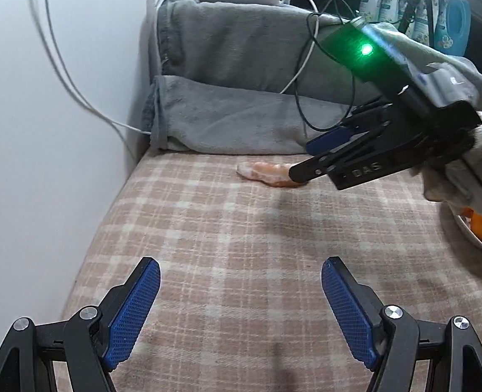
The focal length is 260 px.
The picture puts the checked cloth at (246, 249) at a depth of 23.5cm.
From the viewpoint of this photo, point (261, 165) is 29.8cm away.
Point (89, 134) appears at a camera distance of 22.4cm.
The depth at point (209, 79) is 35.2cm.
